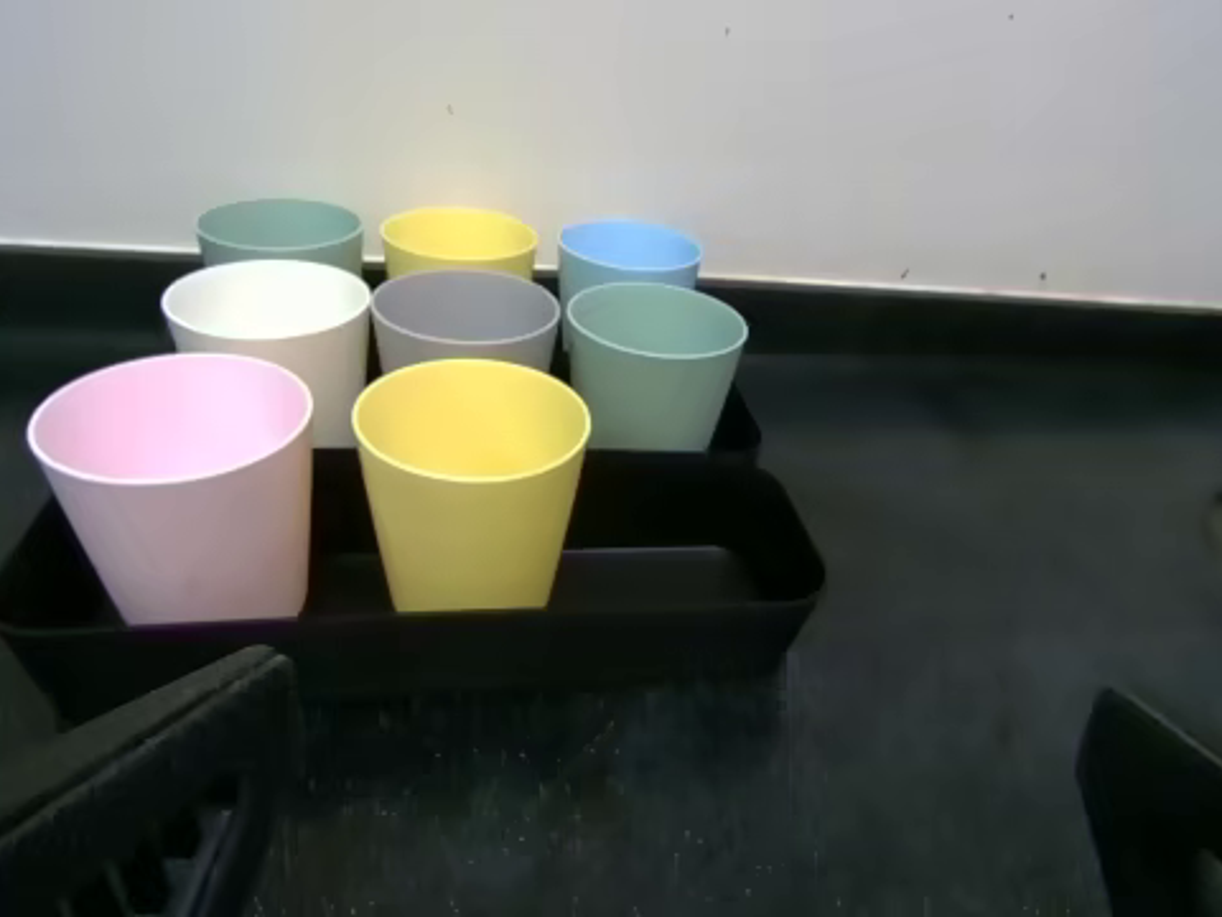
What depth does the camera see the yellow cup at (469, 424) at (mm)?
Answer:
288 millimeters from the camera.
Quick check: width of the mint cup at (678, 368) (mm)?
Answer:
64 millimeters wide.
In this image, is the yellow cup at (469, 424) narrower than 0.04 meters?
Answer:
no
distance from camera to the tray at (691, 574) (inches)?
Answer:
The camera is 13.5 inches from the tray at (691, 574).
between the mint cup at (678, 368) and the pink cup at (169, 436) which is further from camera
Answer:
The mint cup is further away.
